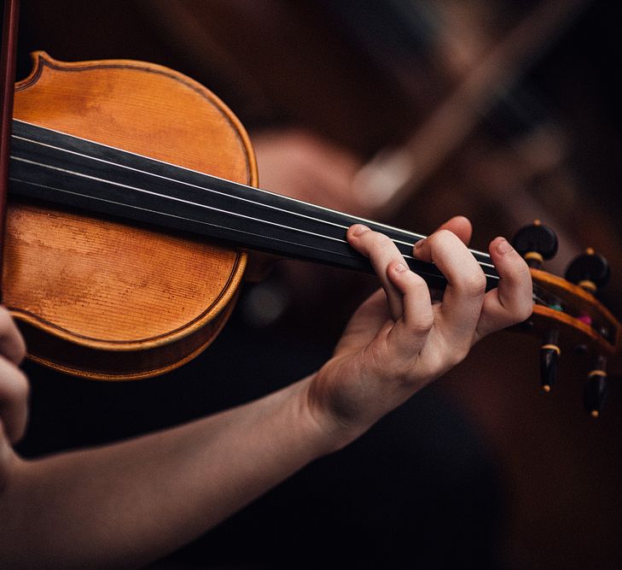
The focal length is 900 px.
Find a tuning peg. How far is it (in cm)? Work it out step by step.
Position in the image: (595, 389)
Opposite edges: (592, 416), (601, 356)
Size in pixels = √((601 - 592)² + (416 - 356)²) = 61 px
Real size ≈ 3.3 cm
Depth = focal length × real size / size in pixels = 900 × 3.3 / 61 = 48.7 cm
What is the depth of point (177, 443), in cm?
51.5
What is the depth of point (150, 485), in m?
0.497
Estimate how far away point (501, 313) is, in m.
0.472
